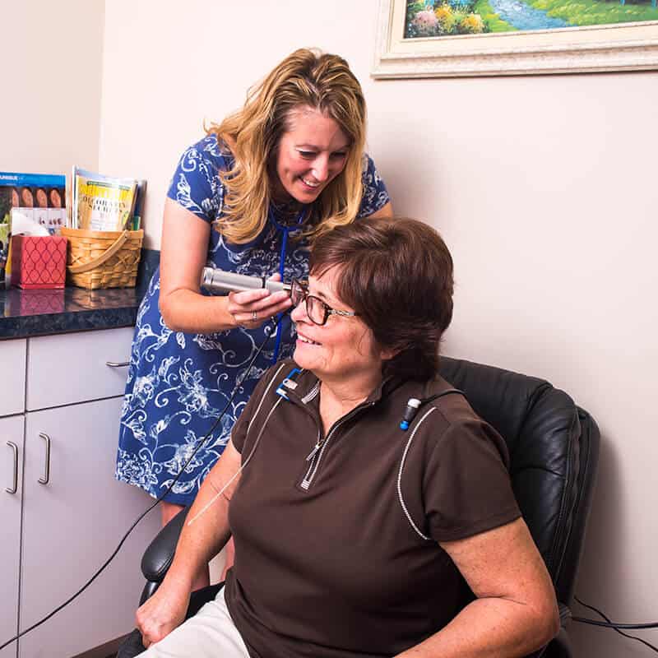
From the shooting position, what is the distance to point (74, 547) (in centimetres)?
210

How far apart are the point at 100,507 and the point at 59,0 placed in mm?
1546

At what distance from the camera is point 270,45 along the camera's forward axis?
6.98 ft

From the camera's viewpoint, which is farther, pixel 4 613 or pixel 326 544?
pixel 4 613

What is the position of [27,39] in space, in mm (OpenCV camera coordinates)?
(-916, -881, 2359)

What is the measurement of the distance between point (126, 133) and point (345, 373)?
5.21ft

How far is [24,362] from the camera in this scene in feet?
6.22

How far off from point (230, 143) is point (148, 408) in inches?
26.1

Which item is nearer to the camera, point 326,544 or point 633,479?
point 326,544

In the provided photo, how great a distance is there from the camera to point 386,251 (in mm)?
1244

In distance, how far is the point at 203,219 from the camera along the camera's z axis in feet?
5.48

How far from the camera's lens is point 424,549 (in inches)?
46.4

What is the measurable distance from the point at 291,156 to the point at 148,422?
74 cm

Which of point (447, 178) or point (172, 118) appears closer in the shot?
point (447, 178)

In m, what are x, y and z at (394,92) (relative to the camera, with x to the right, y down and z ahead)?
(0.16, -0.57, 1.88)

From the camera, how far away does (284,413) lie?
4.59 ft

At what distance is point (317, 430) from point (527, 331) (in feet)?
1.99

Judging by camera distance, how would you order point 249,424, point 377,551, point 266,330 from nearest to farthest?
point 377,551 < point 249,424 < point 266,330

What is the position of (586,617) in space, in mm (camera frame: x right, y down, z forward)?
(549, 616, 1658)

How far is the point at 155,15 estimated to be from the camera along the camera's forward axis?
2.41 metres

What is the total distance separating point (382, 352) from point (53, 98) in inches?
66.3

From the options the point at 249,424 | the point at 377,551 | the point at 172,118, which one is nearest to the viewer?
the point at 377,551

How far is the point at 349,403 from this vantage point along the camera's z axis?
133 cm
